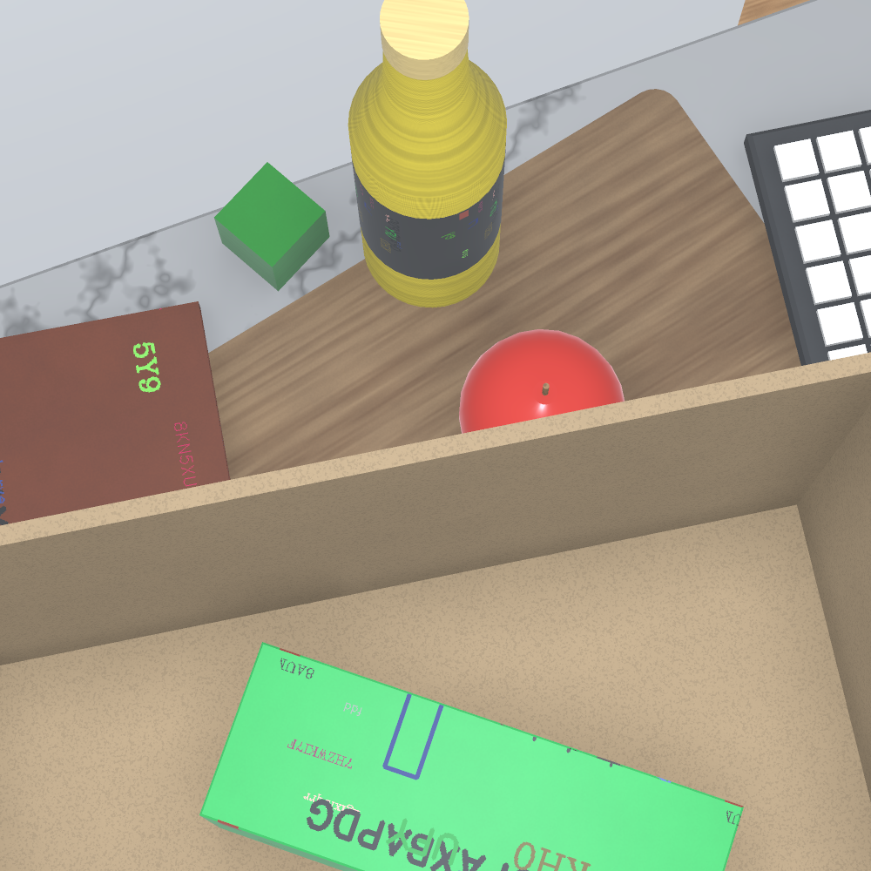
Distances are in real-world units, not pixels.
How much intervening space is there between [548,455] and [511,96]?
101.4cm

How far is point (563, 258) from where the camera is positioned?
0.954m

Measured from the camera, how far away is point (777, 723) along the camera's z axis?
2.957 ft

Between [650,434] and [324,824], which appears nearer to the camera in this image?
[650,434]

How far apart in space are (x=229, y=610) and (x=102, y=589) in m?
0.101

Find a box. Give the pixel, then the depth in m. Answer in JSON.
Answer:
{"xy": [440, 786], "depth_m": 0.823}

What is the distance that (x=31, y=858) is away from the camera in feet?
2.922

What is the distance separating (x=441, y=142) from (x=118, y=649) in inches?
10.50

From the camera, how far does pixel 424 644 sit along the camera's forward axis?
910 millimetres

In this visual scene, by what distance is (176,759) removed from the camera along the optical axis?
900 millimetres

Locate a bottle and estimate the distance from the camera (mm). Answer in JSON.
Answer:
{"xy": [428, 157], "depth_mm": 795}

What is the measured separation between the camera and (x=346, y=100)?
1.601m

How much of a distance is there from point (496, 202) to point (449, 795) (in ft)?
0.765

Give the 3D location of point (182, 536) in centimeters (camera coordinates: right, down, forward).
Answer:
(-8.6, 3.5, 74.3)

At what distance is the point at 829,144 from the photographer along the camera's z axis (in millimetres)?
948

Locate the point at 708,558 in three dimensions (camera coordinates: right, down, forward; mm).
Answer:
(115, 52, 918)

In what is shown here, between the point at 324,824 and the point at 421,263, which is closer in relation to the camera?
the point at 324,824

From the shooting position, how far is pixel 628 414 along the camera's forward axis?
710mm

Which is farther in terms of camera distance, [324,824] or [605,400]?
[605,400]
